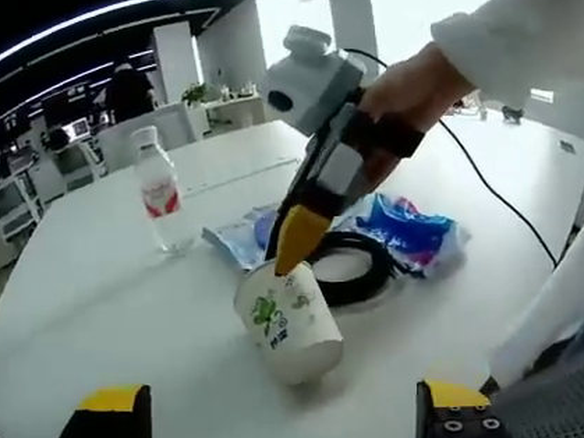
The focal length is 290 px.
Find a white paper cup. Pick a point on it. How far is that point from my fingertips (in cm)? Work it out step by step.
Where the fingertips would meet: at (277, 371), depth: about 12.4 cm
White paper cup: at (285, 315), depth: about 19.9 cm
Forward = object depth - fingertip depth = 19.9 - 12.4 = 7.5 cm
Right of the fingertips: about 0.4 cm
Down from the fingertips: about -1.1 cm
Distance = sqrt(forward^2 + right^2 + down^2) = sqrt(7.5^2 + 0.4^2 + (-1.1)^2) = 7.6 cm
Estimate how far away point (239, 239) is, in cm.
37.6
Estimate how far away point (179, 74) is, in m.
4.67
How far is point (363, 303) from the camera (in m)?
0.27
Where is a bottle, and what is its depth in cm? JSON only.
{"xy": [158, 180], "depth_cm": 32.9}
